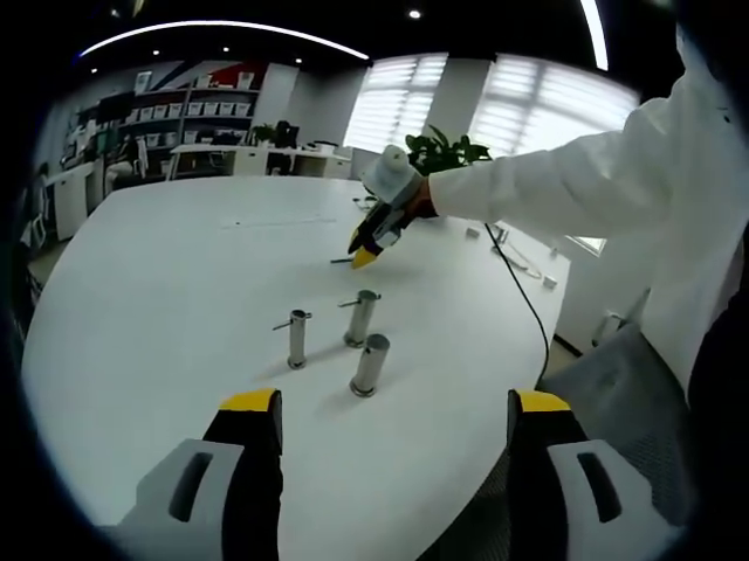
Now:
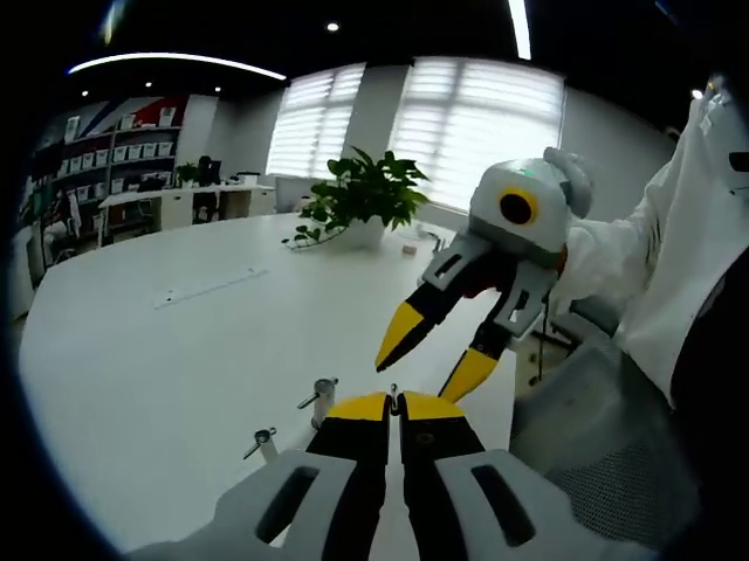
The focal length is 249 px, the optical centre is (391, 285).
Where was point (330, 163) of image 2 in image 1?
[408, 138]
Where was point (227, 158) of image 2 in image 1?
[306, 126]
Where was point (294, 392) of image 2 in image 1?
[336, 310]
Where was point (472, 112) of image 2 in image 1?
[551, 116]
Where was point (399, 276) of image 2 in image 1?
[458, 250]
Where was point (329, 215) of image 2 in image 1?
hidden
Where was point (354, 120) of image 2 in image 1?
[434, 107]
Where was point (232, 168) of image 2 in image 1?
[310, 136]
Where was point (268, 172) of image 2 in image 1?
[346, 144]
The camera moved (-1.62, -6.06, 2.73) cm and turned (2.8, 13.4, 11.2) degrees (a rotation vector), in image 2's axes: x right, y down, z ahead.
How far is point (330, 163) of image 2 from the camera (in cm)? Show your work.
Match in image 1: (408, 138)
Lens distortion: too large to triangulate
Depth ≈ 80.3 cm
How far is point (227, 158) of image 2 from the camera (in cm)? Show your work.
Match in image 1: (306, 126)
Lens distortion: too large to triangulate
Depth ≈ 394.8 cm
